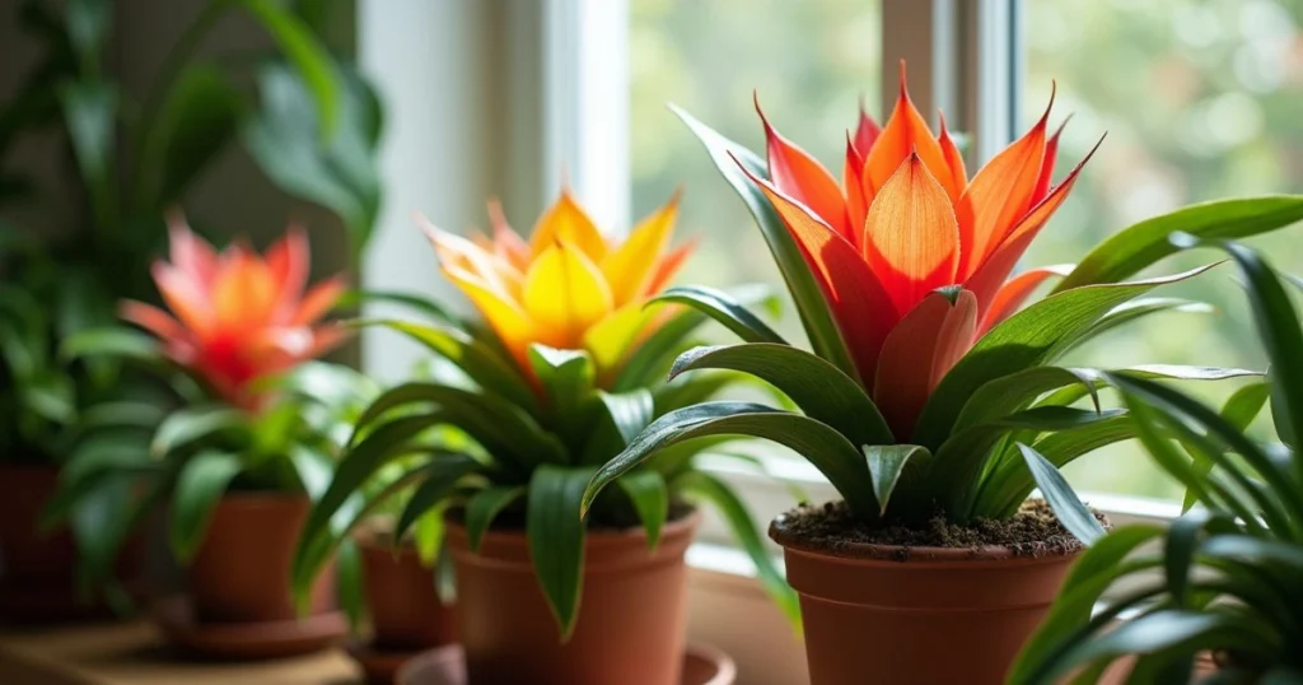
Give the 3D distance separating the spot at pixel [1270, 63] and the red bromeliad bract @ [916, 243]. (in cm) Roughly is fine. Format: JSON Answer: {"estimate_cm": 46}
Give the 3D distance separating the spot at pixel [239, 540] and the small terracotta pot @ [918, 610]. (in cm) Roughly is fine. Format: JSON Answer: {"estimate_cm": 61}
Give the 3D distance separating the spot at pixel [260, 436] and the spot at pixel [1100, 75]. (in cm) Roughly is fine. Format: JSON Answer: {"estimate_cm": 62}
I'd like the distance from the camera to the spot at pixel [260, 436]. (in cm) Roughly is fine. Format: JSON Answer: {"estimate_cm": 137}
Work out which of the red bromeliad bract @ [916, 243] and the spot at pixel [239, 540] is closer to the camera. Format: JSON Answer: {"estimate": "red bromeliad bract @ [916, 243]"}
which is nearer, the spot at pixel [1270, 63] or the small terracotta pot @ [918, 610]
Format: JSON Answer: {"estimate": "small terracotta pot @ [918, 610]"}
